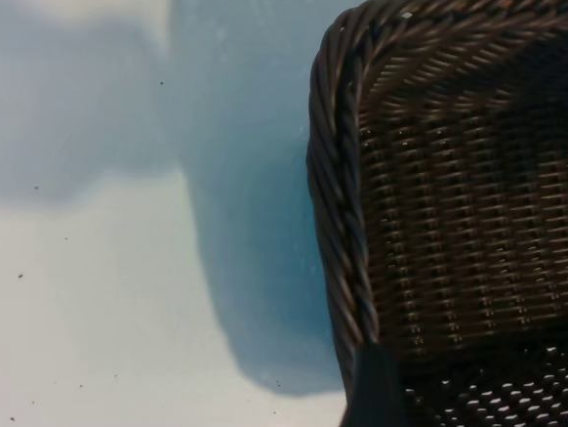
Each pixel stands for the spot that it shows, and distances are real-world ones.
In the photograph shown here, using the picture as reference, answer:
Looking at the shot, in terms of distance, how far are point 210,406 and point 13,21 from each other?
0.12 meters

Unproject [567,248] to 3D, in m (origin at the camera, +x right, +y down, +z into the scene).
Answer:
(0.095, 0.012, 0.168)

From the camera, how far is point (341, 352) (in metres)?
0.12

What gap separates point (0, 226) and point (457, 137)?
13.7 cm

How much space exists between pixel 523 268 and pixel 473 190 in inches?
1.24

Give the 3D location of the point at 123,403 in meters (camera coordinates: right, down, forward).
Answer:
(-0.046, 0.054, 0.147)

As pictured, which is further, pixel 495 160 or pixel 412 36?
pixel 495 160

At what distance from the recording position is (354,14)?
10.8 cm

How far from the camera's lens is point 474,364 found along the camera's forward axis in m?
0.16

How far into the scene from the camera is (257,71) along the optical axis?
6.32 inches

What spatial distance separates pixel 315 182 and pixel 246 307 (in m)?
0.06

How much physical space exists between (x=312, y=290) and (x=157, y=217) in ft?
0.18

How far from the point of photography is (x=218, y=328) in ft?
0.51

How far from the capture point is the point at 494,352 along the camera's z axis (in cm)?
16.4

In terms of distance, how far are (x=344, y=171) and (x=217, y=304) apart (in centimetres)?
6.7

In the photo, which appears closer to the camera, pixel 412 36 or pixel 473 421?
pixel 412 36

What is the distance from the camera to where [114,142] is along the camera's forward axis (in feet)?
0.49

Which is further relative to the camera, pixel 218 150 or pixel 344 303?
pixel 218 150

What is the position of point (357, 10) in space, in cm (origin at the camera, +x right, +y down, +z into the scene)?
(1.6, -4.4, 10.8)

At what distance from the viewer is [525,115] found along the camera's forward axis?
16.4 cm

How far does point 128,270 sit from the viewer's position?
5.84 inches
